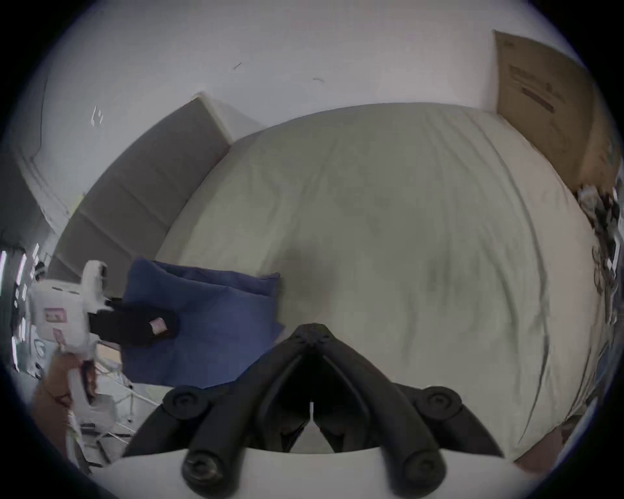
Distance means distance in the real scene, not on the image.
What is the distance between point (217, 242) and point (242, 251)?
0.10 metres

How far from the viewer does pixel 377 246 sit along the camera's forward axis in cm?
27.6

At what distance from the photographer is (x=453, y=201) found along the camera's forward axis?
271mm

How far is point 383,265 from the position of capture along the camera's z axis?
25.7 centimetres

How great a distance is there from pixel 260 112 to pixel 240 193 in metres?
0.61

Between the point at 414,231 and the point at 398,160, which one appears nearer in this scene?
the point at 414,231

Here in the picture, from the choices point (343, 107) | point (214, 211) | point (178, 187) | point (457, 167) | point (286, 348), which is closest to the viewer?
point (286, 348)

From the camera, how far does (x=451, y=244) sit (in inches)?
9.27

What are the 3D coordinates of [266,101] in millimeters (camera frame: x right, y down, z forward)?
(-227, -735, 706)

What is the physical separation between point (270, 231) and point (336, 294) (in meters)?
0.19

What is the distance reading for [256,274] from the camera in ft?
1.04

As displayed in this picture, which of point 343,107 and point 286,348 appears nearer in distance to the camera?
point 286,348

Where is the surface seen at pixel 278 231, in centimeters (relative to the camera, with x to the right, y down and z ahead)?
(-6.5, -3.7, 35.8)

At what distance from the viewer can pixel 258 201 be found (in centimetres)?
43.8

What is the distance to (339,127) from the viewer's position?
55.4cm

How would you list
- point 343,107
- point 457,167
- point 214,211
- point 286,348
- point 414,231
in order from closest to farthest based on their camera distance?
1. point 286,348
2. point 414,231
3. point 457,167
4. point 214,211
5. point 343,107

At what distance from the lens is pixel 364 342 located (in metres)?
0.21

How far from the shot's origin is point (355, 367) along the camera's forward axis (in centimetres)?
6.4

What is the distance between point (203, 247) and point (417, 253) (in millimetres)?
462

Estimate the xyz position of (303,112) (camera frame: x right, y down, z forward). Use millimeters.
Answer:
(-42, -674, 747)

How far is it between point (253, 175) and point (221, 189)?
0.436 ft

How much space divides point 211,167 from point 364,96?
0.80 meters

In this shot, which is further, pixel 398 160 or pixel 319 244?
pixel 398 160
